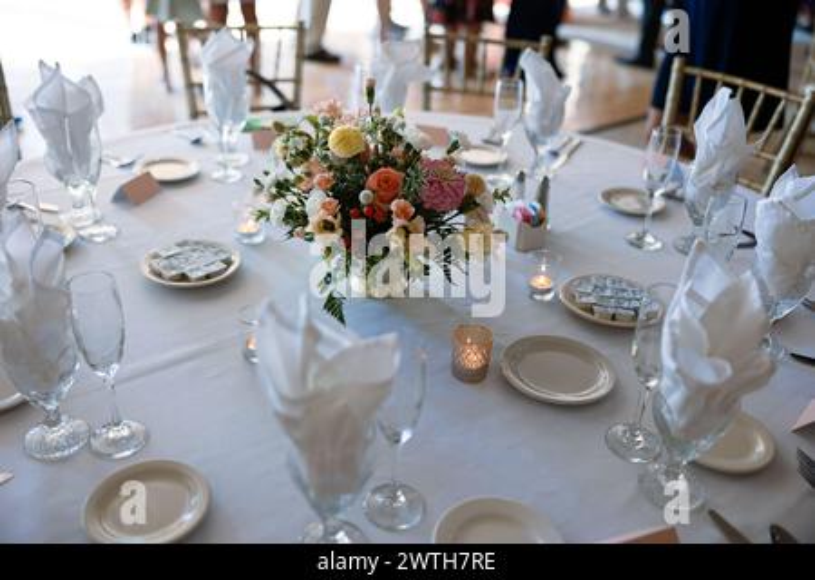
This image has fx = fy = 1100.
Estimate the actual length of the glass votive holder at column 471, row 352. I need it in cm.
7
What is the distance between the camera and the white dinner plate at column 160, row 499? I need it in cm.
123
Please compute the straight-line distance between the small white plate at column 495, row 524 and the glass votive holder at column 471, row 352. I need it in cm.
28
depth from camera for the place card at column 647, row 537
I need it in cm.
117
